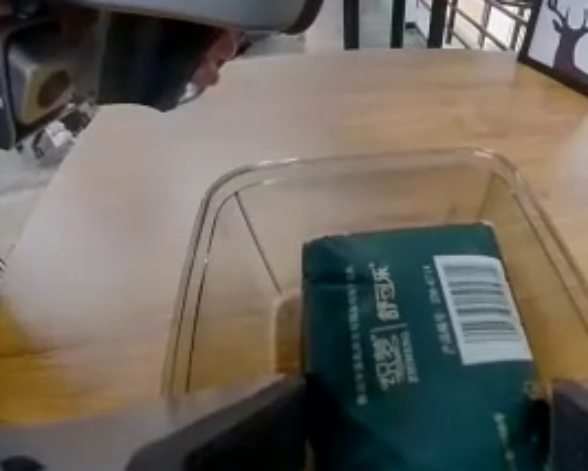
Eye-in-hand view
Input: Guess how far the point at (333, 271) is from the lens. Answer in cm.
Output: 10.9 cm
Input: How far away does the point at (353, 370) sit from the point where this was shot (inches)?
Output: 3.7 in
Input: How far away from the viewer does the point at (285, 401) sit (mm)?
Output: 84 mm
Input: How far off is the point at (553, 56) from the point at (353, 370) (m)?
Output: 0.529 m
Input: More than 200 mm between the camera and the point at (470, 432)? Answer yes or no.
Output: no
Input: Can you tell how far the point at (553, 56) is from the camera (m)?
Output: 0.345 m
